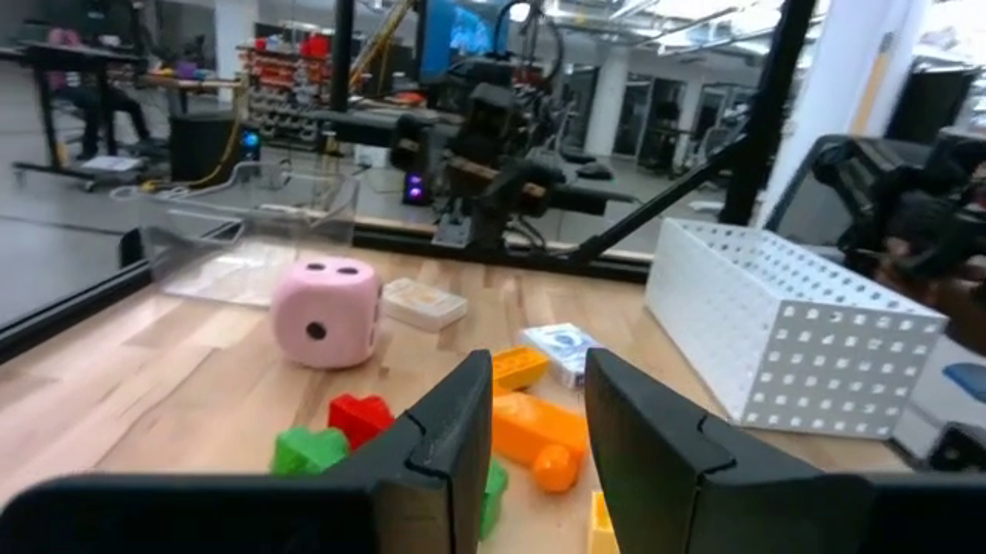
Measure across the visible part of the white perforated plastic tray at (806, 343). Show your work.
Physical size ≈ 30.1 cm
Edge pixels: (649, 278), (906, 400)
Size in the image = √((906 − 649)² + (400 − 278)²) = 284 px
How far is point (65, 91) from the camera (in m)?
3.847
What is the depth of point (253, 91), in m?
4.451
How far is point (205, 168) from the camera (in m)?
4.029
